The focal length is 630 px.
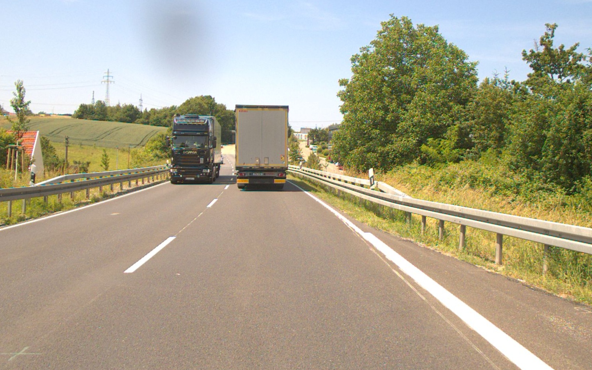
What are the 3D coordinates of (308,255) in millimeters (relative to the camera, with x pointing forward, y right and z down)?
(10591, 207, 1125)

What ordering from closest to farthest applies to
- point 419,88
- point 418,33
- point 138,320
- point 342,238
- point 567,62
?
point 138,320 → point 342,238 → point 567,62 → point 419,88 → point 418,33

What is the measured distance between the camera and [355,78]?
4594 cm

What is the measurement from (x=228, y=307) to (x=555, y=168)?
24803mm

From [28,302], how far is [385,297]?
404 cm

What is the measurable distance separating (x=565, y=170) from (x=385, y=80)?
2355cm

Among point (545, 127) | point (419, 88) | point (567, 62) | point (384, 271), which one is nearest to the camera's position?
point (384, 271)

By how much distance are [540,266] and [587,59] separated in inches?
1172

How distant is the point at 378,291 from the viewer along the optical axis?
782cm

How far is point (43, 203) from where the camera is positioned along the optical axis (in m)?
19.4

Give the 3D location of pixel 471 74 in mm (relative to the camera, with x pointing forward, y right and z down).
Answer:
(46097, 12878, -7689)

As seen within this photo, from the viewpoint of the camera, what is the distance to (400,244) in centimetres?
1198

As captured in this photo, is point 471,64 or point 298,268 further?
point 471,64

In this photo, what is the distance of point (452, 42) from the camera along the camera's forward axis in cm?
4391

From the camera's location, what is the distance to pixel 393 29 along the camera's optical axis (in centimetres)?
4779

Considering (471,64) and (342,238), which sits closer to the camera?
(342,238)

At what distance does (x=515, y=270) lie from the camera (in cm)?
902

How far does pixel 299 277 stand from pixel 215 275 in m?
1.16

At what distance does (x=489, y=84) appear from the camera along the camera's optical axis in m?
44.3

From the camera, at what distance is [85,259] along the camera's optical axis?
9.88 meters

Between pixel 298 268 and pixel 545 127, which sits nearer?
pixel 298 268

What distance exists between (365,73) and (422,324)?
42.8 metres

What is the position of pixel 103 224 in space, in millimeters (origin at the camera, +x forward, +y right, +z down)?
(15495, -4715, 921)
